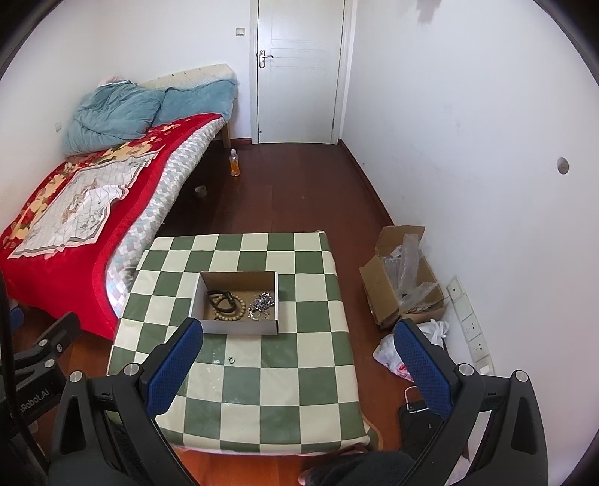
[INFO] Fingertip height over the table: 35.7cm
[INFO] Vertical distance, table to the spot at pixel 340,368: 0.0cm
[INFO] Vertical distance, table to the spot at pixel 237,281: 4.0cm
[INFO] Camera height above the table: 47.7cm
